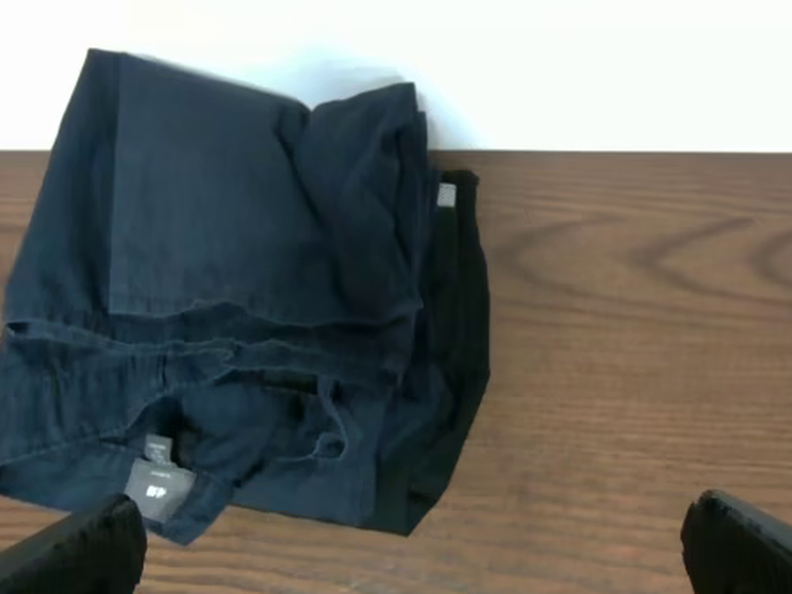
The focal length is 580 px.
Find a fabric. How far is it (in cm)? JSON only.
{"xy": [247, 307], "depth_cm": 31.8}
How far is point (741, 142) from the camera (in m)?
0.482
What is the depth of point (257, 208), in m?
0.337
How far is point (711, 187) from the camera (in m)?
0.480
